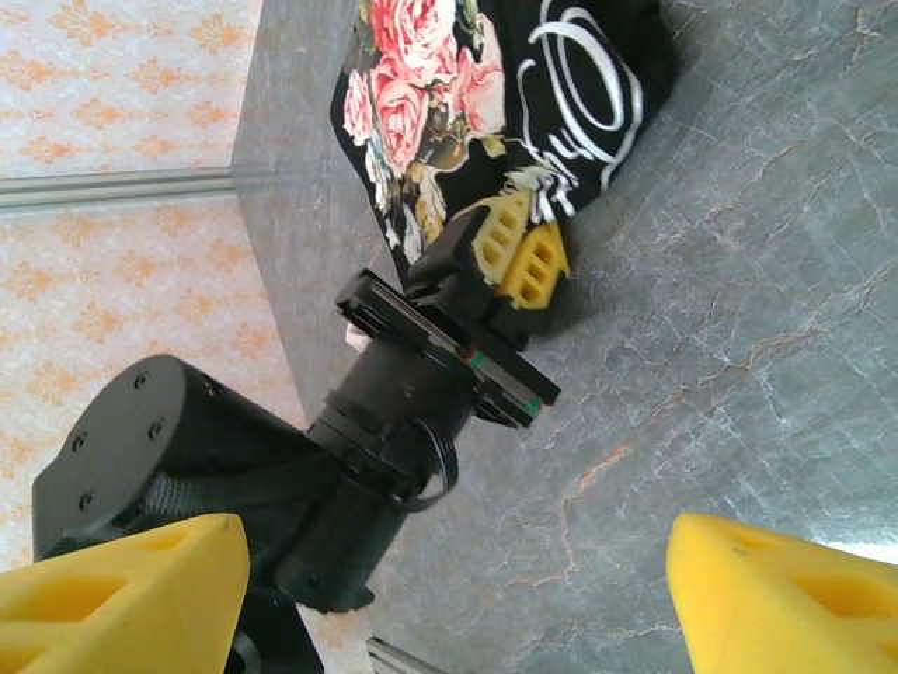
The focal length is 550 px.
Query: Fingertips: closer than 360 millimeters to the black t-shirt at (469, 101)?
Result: Yep.
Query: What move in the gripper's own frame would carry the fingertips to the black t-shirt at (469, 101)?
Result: 6 millimeters right, then 58 millimeters up, then 207 millimeters forward.
